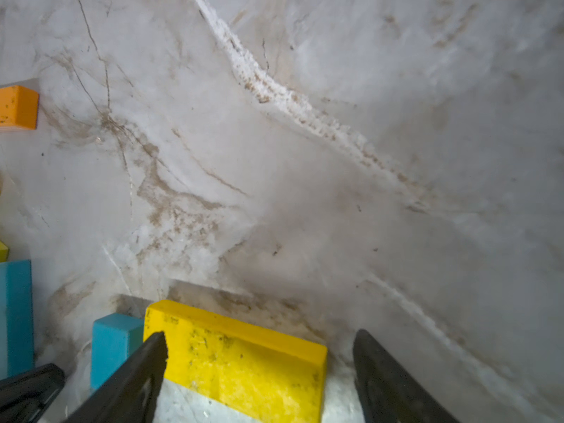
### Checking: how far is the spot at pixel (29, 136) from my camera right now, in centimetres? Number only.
17.3

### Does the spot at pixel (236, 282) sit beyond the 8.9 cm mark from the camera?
yes

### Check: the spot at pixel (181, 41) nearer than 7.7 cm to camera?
no

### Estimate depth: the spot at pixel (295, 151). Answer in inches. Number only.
4.4

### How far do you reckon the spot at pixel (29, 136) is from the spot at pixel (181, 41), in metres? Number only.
0.156

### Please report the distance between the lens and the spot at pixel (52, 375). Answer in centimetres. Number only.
14.1

